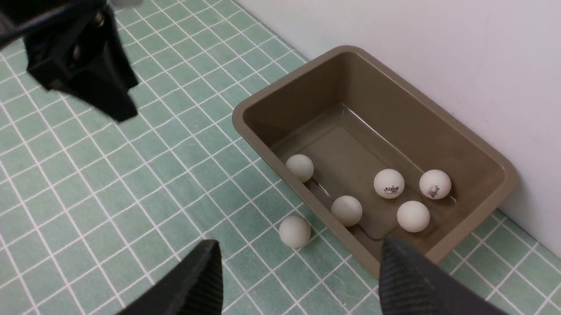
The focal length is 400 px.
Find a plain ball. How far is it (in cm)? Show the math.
Pixel: (413, 215)
Edge pixels: (396, 216), (429, 216)
Apparent size = 429 - 396 = 33 px
True size ~ 4.0 cm
Depth = focal length * true size / apparent size = 400 * 4.0 / 33 = 48.5 cm
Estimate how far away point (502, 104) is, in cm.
45.5
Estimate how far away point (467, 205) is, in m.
0.51
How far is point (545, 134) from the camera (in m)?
0.43
